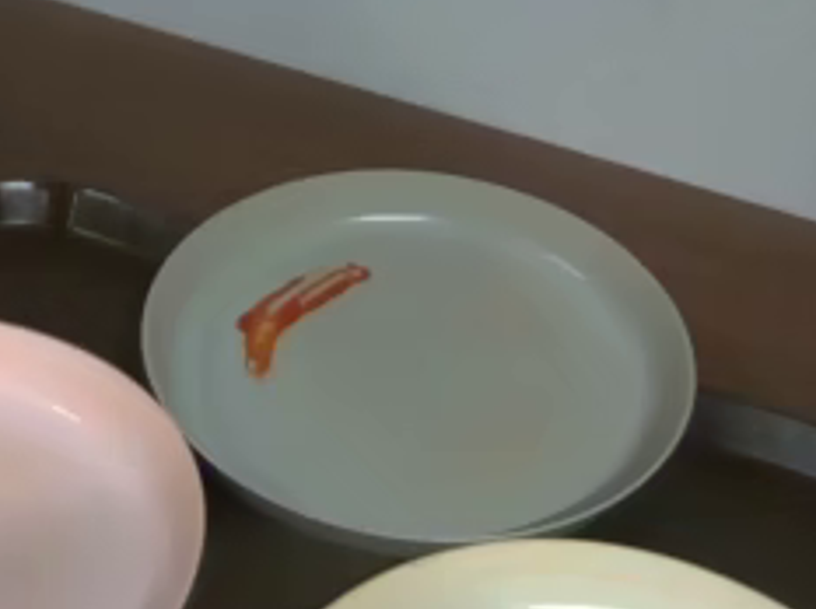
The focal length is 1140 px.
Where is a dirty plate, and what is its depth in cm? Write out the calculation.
Pixel: (415, 351)
Edge pixels: (145, 360), (691, 360)
Apparent span = 691 - 145 = 546 px
Real span ≈ 18.9 cm
Distance from the camera = focal length * real span / apparent span = 1140 * 18.9 / 546 = 39.5 cm
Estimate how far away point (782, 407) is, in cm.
41.8
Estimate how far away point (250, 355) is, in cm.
39.5
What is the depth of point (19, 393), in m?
0.34
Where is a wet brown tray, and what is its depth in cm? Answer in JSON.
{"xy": [782, 502], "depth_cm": 40.0}
